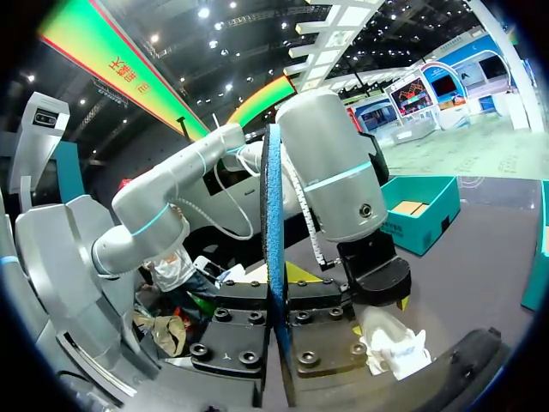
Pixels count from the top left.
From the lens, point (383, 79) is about 605 cm away.
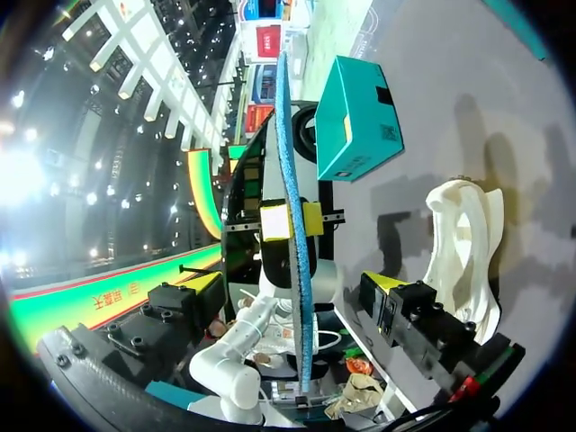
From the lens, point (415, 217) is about 35 cm away.
